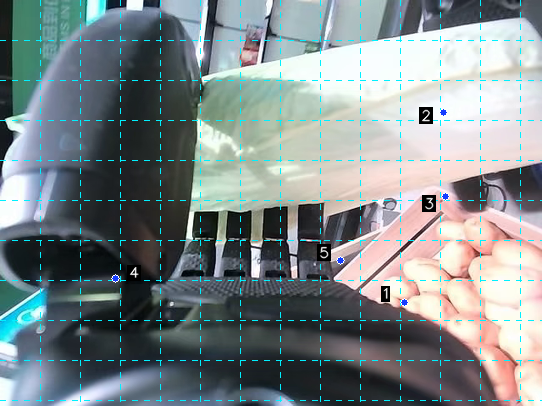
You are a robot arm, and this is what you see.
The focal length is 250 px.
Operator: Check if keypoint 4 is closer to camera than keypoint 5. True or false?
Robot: True
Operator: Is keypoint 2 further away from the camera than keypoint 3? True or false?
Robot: False
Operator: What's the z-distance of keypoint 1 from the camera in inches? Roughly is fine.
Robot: 22
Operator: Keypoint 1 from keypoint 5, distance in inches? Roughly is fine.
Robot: 7
